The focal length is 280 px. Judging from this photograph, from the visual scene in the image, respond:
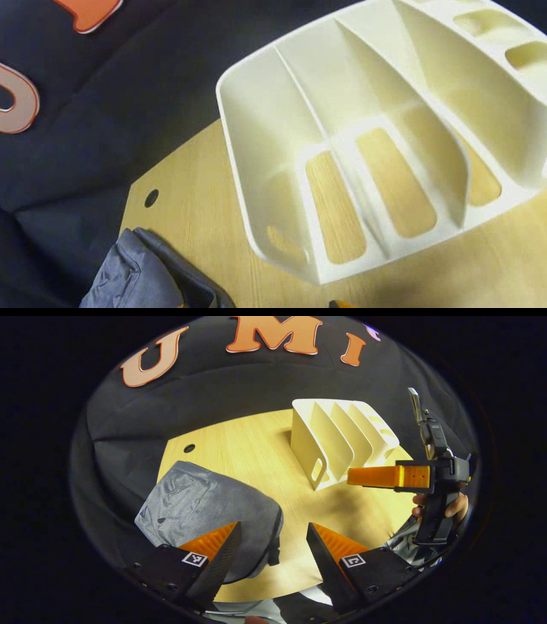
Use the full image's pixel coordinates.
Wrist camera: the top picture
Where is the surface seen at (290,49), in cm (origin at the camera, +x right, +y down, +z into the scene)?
(2.1, -13.5, 29.1)

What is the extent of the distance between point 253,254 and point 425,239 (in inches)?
8.90

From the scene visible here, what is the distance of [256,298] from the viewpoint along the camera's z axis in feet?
0.975

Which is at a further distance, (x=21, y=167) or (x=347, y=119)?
(x=21, y=167)

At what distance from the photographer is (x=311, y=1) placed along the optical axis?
460mm

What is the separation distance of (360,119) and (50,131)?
0.699 m

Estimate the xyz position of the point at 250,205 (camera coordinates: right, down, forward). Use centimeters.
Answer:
(-1.9, 4.9, 22.5)

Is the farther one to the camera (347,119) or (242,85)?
(347,119)

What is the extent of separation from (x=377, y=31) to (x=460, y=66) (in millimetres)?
104

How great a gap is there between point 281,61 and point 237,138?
116 millimetres

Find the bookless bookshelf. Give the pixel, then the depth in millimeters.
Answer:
[385, 132], 347 millimeters

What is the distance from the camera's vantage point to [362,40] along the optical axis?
0.815 feet

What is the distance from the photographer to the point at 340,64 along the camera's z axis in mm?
307

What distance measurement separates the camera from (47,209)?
72.6cm

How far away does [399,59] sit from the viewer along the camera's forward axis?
301mm

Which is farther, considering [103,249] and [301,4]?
[103,249]

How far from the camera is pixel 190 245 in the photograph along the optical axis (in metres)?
0.440

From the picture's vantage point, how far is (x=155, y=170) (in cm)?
73.2
